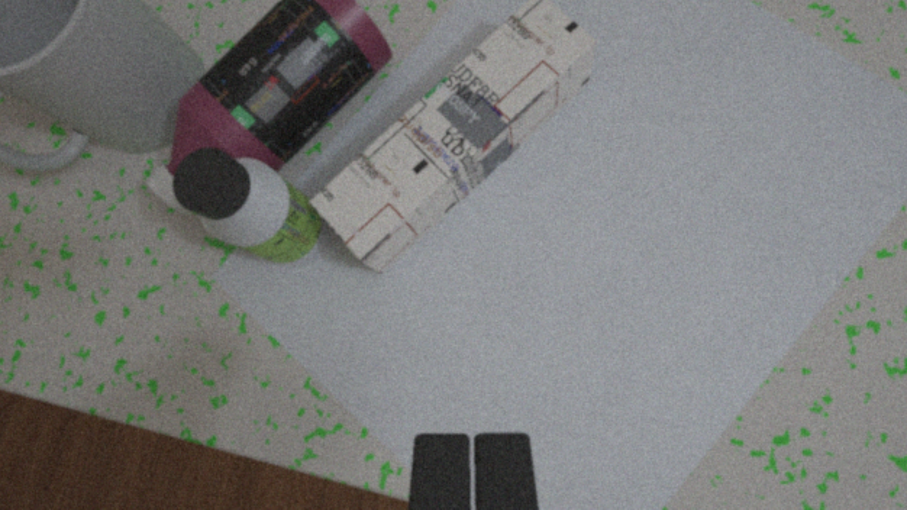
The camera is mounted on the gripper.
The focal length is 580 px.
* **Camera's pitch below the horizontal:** 76 deg
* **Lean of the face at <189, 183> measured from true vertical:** 90 deg
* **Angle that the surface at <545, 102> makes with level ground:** 90 deg
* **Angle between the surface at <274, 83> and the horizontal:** 30 deg
